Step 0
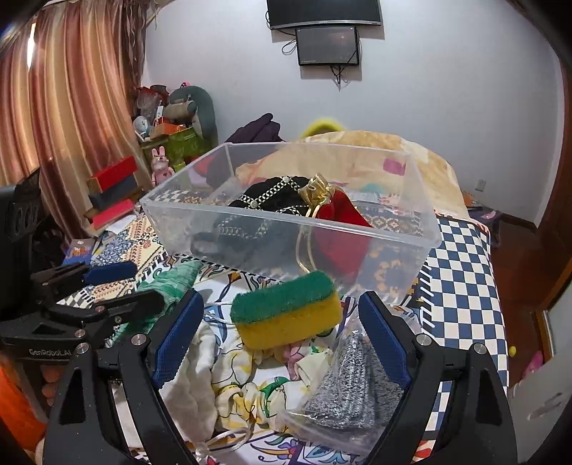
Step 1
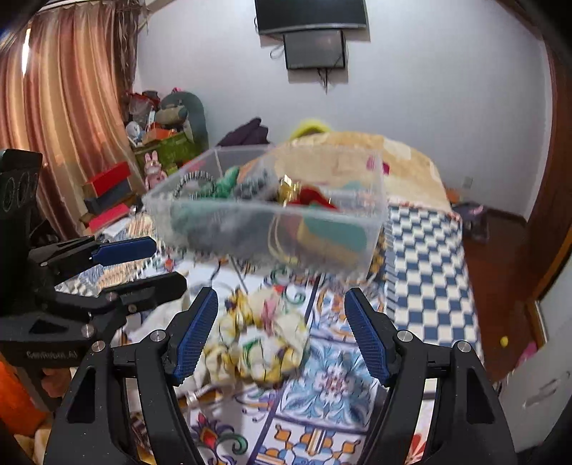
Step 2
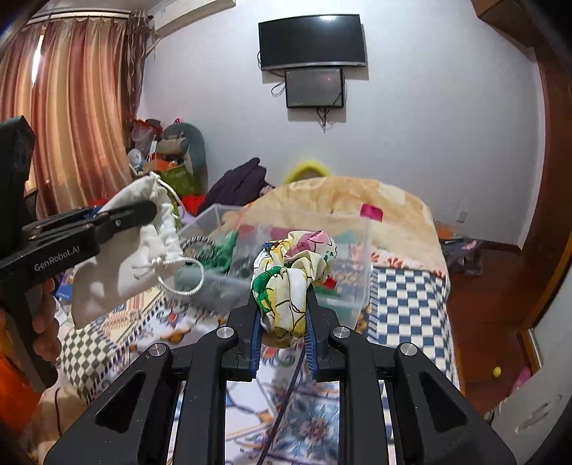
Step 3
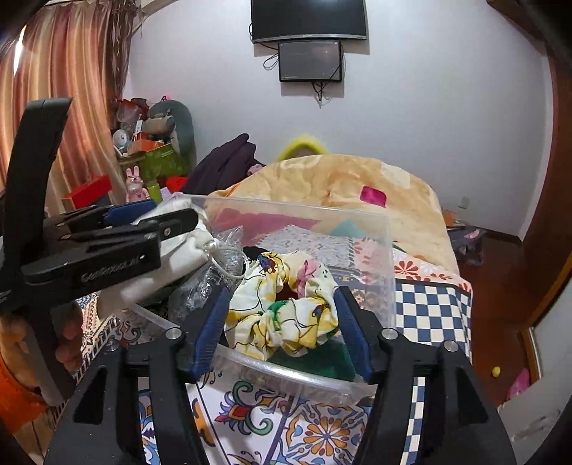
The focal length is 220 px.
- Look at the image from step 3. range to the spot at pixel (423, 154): 120 cm
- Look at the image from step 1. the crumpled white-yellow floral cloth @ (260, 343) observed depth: 14 cm
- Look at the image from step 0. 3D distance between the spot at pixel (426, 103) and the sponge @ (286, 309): 161 cm
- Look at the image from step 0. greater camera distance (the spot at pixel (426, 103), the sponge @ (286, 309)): The spot at pixel (426, 103)
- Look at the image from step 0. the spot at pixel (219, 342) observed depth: 15 cm
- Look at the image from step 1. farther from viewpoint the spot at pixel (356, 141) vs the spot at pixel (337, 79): The spot at pixel (337, 79)
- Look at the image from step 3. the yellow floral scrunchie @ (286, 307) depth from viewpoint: 12 cm
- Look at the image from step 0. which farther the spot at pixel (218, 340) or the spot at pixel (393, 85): The spot at pixel (393, 85)
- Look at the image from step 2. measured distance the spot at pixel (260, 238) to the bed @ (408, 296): 21 cm
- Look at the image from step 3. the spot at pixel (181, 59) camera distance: 121 cm
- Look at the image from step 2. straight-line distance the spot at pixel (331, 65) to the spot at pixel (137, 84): 182 cm
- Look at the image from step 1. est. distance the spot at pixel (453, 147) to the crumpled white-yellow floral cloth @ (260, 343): 179 cm
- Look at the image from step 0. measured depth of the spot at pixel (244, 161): 30 cm
